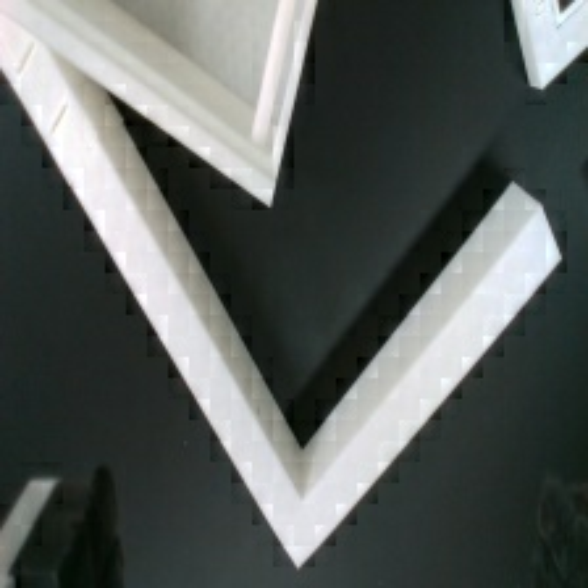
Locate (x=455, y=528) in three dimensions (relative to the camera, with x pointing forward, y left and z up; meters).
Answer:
(0.274, -0.103, -0.089)

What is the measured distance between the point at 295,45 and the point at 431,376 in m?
0.121

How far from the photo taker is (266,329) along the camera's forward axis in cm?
24.7

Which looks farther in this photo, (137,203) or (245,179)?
(137,203)

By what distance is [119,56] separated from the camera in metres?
0.163

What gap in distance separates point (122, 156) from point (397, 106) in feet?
0.470

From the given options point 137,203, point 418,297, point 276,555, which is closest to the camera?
point 137,203

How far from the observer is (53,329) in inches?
9.80

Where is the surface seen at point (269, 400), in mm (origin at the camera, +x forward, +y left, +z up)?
(248, 17, -37)

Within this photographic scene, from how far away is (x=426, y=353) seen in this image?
21.7cm

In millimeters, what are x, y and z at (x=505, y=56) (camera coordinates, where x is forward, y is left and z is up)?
(216, -107, 68)

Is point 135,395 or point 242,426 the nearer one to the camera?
point 242,426

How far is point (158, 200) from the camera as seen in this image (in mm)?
224

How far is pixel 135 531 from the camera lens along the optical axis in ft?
0.908

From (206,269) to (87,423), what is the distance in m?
0.098

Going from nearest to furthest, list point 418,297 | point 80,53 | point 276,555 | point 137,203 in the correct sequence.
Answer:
point 80,53 < point 137,203 < point 418,297 < point 276,555

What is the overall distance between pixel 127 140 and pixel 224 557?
0.536 feet

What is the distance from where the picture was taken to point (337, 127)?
0.224m

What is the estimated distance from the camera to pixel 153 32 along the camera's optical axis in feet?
0.703

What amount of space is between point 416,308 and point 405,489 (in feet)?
0.237

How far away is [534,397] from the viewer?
0.835ft

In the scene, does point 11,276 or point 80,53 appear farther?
point 11,276

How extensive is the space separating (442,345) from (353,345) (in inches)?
2.11
